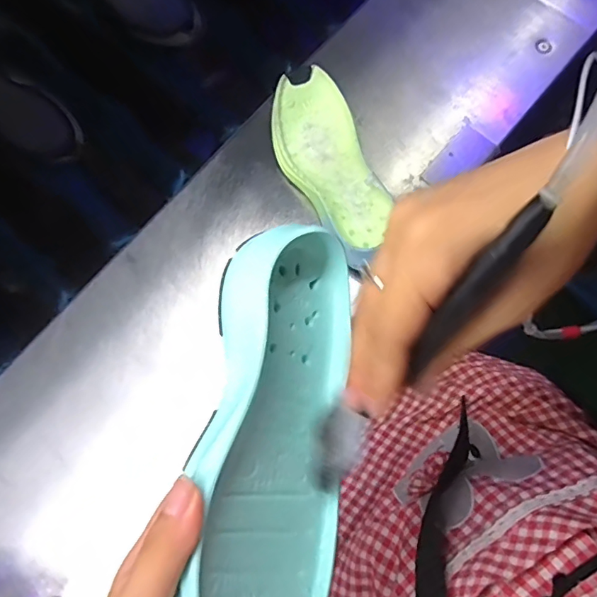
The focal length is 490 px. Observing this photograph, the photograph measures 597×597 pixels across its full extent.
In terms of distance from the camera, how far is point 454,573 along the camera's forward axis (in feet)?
1.026

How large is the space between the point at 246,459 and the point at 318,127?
15.44 inches

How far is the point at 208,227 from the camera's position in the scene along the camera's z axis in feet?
1.740

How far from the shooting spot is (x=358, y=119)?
1.812 ft

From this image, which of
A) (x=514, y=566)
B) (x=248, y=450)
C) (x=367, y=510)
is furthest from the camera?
(x=367, y=510)

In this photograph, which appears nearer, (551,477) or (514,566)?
(514,566)

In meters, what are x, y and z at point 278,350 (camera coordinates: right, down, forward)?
(-0.010, 0.028, 0.256)

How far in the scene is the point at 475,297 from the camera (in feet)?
0.536

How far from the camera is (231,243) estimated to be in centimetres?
52.5

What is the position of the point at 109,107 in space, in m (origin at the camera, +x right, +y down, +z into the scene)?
(-0.242, -0.245, 0.648)

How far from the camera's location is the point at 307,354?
0.888ft

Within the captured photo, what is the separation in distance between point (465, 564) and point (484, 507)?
0.157ft

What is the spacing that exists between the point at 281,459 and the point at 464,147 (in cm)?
42.7

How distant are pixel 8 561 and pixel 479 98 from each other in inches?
27.15

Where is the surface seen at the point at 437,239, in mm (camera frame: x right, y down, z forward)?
(47, -20, 162)

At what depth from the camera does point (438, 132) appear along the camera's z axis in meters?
0.543

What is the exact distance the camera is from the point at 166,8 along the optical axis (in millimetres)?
595

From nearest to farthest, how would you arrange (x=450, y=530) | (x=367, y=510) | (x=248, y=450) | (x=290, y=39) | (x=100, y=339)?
(x=248, y=450) → (x=450, y=530) → (x=367, y=510) → (x=100, y=339) → (x=290, y=39)

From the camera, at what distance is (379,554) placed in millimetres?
367

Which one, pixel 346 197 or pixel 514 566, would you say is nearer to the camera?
pixel 514 566

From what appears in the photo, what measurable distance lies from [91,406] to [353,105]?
42.7cm

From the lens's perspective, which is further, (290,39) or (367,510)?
(290,39)

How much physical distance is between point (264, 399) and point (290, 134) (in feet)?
1.159
